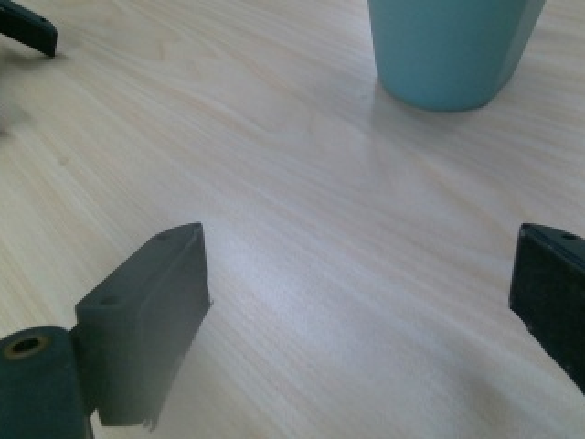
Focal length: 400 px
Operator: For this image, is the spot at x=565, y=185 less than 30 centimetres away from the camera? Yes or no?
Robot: Yes.
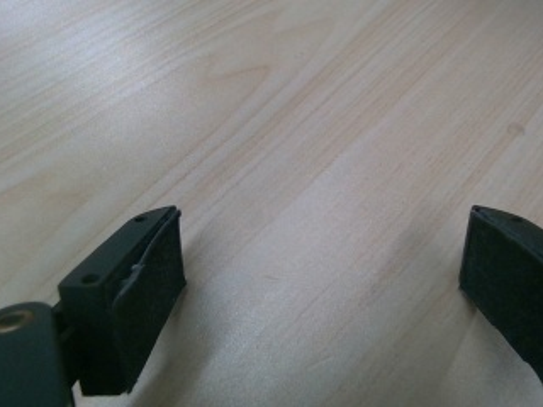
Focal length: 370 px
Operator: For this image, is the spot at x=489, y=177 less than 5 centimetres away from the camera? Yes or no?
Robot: No.
